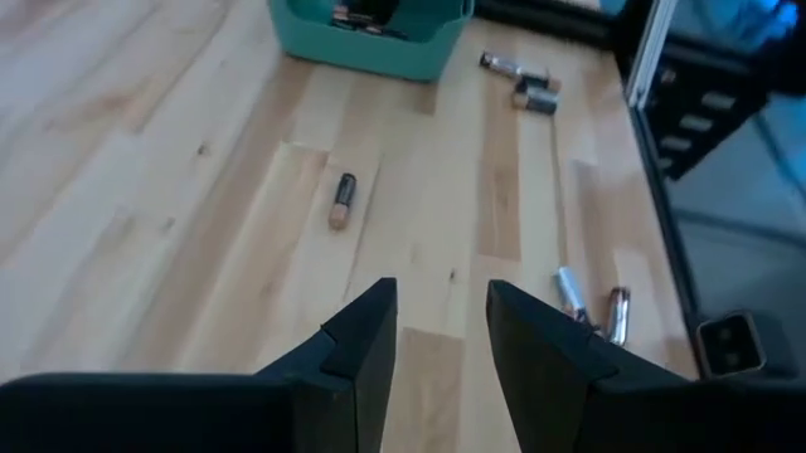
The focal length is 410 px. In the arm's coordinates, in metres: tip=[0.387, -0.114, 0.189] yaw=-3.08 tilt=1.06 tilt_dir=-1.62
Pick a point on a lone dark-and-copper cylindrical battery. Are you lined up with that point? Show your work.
Lone dark-and-copper cylindrical battery: at (340, 199)
Where the gripper would land if lowered straight down: (368, 449)
Offset right in the picture: about -0.036 m
Offset up in the picture: about 0.175 m
Picture right, in the arm's axes = (cos(yaw), sin(yaw)) = (cos(-3.08), sin(-3.08)) = (-0.998, -0.062)
Picture up, in the arm's axes = (-sin(yaw), cos(yaw)) = (0.062, -0.998)
Move = offset right * picture right + offset up * picture up = -0.036 * (-0.998, -0.062) + 0.175 * (0.062, -0.998) = (0.047, -0.172) m
New position = tip + move = (0.387, -0.114) + (0.047, -0.172) = (0.434, -0.286) m
Length of the move = sqrt(0.047^2 + (-0.172)^2) = 0.178 m
Lined up (within 0.02 m)? 0.178 >= 0.02, so no
